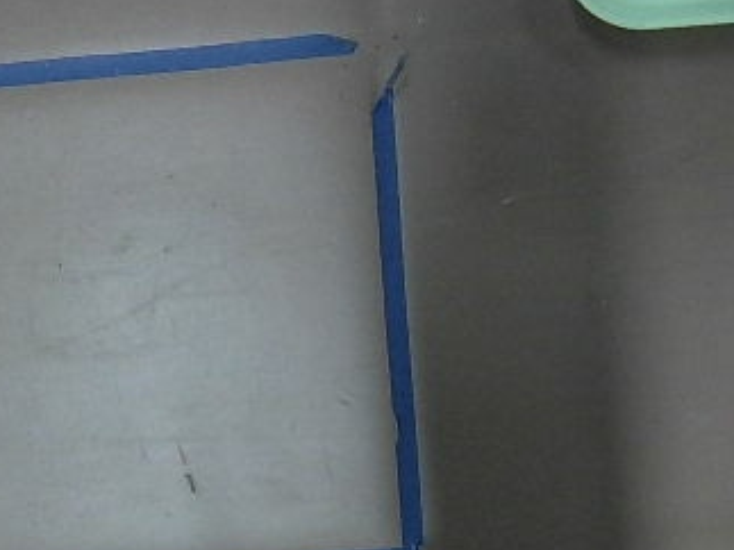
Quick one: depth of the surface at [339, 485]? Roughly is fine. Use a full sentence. The surface at [339, 485] has a depth from the camera of 48 centimeters.
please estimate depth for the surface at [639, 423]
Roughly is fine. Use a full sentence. Measured from the camera, the surface at [639, 423] is 48 centimeters away.
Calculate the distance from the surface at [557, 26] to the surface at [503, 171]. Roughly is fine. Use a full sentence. The surface at [503, 171] lies at a distance from the surface at [557, 26] of about 7 centimeters.
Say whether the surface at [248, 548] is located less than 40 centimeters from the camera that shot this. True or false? False.
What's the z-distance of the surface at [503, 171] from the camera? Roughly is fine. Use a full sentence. The estimated depth of the surface at [503, 171] from the camera is 46 centimeters.
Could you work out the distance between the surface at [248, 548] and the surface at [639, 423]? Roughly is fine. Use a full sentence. The distance from the surface at [248, 548] to the surface at [639, 423] is 19 centimeters.
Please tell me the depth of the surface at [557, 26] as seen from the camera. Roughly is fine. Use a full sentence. Looking through the camera, the surface at [557, 26] is about 45 centimeters away.
